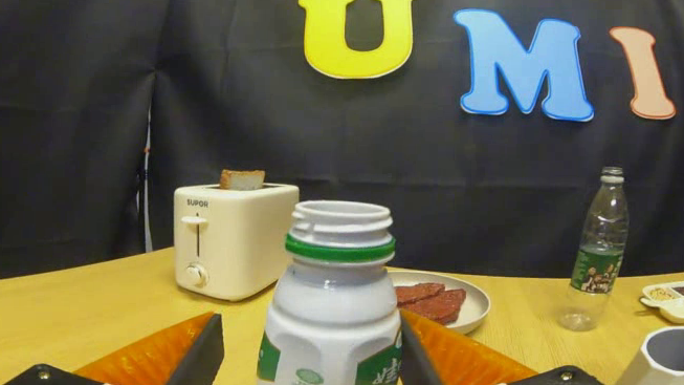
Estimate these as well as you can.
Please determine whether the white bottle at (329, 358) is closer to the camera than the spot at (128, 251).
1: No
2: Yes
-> 2
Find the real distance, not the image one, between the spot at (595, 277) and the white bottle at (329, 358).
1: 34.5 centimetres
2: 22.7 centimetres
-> 1
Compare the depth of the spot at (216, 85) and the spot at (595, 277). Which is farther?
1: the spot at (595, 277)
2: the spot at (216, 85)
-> 2
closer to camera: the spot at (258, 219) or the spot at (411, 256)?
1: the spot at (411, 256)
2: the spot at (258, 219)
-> 2
